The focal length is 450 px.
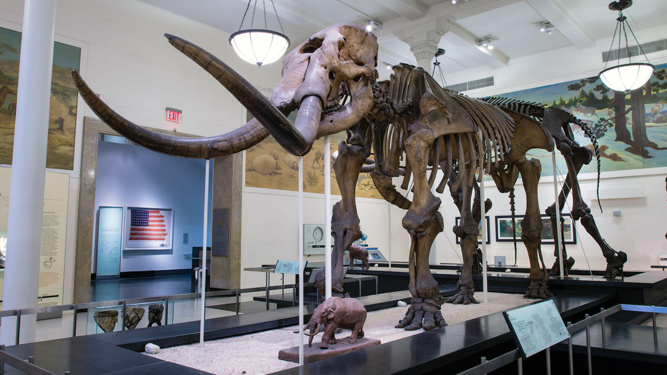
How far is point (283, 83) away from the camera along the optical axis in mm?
2711

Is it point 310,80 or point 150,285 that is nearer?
point 310,80

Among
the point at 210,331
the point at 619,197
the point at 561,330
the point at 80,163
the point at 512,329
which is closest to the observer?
the point at 512,329

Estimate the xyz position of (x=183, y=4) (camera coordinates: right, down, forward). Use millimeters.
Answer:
(-3587, -4371, 10859)

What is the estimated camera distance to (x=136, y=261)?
54.4ft

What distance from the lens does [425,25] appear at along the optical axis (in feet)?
38.4

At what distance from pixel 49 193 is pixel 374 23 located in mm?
8693

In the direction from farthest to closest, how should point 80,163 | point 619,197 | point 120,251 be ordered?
point 120,251 → point 619,197 → point 80,163

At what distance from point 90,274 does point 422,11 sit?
9741mm

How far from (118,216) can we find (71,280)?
7771 mm

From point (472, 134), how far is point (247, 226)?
26.9 ft

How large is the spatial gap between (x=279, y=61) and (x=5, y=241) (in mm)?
8725

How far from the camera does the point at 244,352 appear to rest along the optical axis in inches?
123

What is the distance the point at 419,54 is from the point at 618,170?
6379 mm

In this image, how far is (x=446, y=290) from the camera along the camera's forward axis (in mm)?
6062

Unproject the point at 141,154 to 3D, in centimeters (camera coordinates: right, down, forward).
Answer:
(-720, -123, 1700)

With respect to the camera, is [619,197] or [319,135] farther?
[619,197]

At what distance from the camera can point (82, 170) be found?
358 inches

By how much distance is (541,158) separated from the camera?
45.9 ft

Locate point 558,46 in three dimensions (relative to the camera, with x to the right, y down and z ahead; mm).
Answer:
(6800, -4265, 13703)

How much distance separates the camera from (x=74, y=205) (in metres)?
8.95

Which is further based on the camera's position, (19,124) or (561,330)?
(19,124)

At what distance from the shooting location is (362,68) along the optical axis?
338 cm
